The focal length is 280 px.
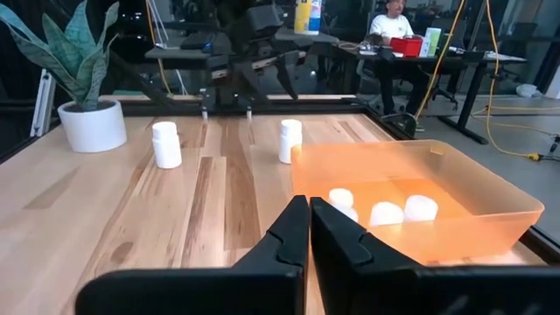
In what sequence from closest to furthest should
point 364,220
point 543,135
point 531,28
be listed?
point 364,220
point 543,135
point 531,28

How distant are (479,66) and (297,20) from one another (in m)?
2.55

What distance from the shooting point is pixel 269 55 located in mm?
455

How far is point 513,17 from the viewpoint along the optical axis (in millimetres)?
3727

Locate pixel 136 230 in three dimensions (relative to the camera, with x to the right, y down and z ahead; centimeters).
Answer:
(-17.9, 8.7, 34.1)

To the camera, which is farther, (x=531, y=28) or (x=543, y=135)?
(x=531, y=28)

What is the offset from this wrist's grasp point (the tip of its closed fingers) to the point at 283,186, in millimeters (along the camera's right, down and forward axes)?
(-13, 26, 331)

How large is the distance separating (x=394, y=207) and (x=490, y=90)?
4288mm

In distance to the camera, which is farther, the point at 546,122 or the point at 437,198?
the point at 546,122

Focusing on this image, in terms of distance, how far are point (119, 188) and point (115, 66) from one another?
42.3 cm

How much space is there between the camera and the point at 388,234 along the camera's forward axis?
0.28m

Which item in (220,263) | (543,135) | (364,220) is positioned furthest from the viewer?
(543,135)

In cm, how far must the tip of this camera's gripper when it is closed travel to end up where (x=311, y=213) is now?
2.0

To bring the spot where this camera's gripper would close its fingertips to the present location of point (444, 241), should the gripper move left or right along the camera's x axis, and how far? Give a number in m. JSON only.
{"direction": "right", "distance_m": 0.160}

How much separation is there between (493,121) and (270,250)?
168.99 inches

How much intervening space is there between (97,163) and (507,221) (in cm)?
58.6

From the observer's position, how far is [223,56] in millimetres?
437

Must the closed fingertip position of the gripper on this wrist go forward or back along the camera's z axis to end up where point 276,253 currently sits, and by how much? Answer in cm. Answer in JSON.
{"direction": "back", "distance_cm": 4.6}

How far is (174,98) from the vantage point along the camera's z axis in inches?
31.03

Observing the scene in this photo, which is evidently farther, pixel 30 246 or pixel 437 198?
pixel 437 198

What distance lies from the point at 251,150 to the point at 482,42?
12.340ft

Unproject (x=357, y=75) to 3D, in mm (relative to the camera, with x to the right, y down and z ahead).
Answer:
(726, -827, 2835)

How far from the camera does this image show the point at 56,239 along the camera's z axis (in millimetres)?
322

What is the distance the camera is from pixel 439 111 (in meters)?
3.50

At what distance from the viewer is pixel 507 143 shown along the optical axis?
288.1 cm

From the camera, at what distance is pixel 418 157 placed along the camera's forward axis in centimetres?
46.2

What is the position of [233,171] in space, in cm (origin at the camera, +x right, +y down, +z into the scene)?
(-8.6, 2.3, 47.3)
